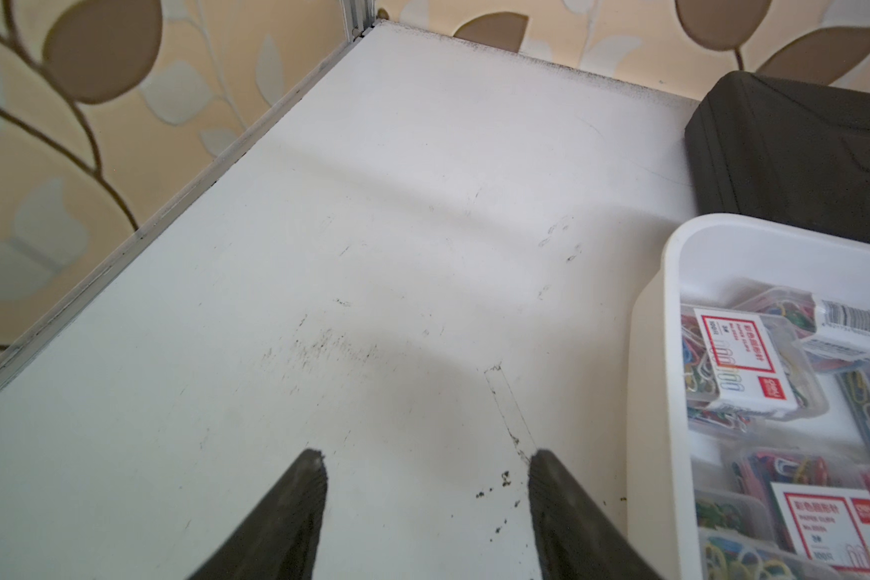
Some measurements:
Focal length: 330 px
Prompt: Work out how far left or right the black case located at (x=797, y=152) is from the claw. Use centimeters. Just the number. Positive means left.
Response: -27.3

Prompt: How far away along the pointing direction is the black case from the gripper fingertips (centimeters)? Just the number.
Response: 19.7

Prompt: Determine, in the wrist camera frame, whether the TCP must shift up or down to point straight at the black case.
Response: up

